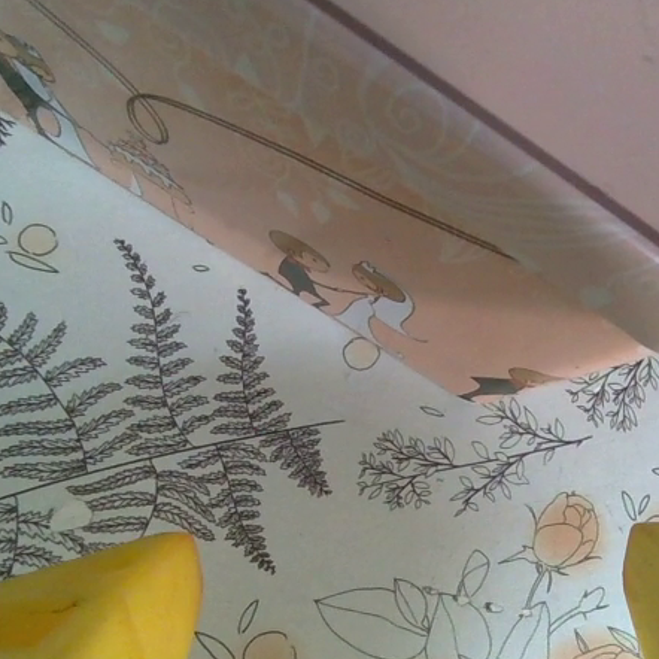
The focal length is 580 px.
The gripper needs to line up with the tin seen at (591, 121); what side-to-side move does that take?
Just about 2 centimetres to the right.
